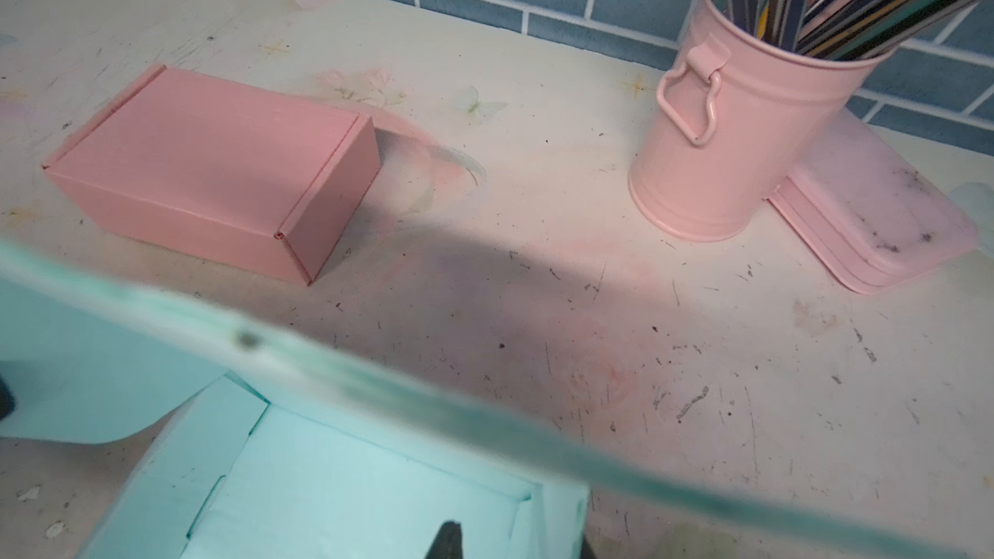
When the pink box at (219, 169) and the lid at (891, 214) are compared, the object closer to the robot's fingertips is the pink box.
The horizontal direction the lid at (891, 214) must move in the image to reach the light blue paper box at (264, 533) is left.
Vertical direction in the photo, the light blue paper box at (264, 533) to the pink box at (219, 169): up.
